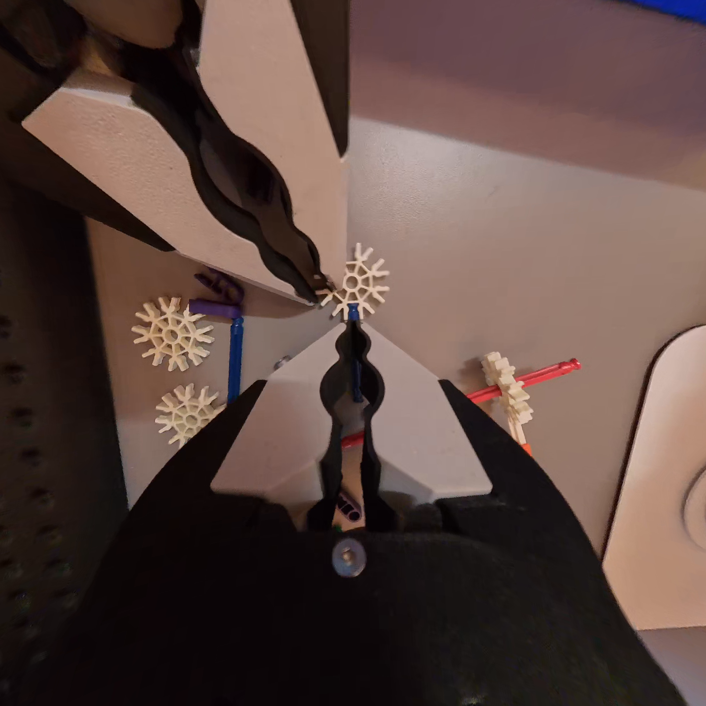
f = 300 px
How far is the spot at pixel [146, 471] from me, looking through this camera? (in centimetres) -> ~17.1 cm.
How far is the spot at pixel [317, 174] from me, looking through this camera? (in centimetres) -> ~9.0 cm.
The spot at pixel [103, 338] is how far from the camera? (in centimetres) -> ~15.3 cm.
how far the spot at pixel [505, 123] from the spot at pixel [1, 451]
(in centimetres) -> ~28.7 cm.
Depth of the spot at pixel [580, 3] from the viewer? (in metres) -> ~0.131 m.
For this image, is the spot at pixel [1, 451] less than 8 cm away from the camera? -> No.
